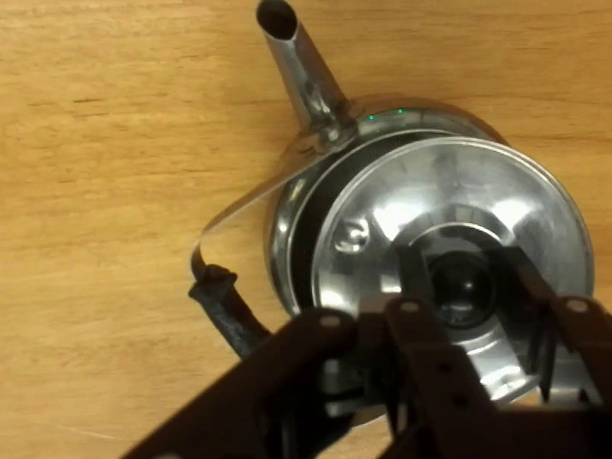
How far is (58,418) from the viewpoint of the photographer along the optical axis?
11.61 inches

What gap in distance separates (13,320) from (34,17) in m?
0.14

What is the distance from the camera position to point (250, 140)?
10.11 inches

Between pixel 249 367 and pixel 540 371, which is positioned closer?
pixel 249 367

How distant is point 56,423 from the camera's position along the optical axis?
296mm

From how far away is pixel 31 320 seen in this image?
0.911 ft

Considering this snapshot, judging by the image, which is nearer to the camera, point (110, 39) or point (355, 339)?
point (355, 339)

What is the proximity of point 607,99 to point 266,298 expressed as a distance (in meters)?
0.20

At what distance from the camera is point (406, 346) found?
10.5cm

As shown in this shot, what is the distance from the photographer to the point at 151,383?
29.2cm

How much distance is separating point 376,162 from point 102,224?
0.504 feet

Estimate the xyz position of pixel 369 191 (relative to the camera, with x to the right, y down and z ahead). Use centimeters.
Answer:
(2.0, -1.2, 16.7)

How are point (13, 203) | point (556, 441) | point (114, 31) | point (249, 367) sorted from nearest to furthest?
point (556, 441), point (249, 367), point (114, 31), point (13, 203)

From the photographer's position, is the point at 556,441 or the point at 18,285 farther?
the point at 18,285

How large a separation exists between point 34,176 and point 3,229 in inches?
1.15

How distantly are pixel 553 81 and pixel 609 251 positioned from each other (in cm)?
10.1

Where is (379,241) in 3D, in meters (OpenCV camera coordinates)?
(0.023, 0.004, 0.169)

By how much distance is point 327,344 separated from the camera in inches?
4.39

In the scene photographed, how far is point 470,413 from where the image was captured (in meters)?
0.08

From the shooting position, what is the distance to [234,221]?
26.8 cm

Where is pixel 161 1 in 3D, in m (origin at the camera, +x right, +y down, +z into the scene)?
(-0.060, -0.095, 0.237)

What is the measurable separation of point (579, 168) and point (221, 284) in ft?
0.63

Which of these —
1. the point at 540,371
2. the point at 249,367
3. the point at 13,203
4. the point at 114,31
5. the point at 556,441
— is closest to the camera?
the point at 556,441
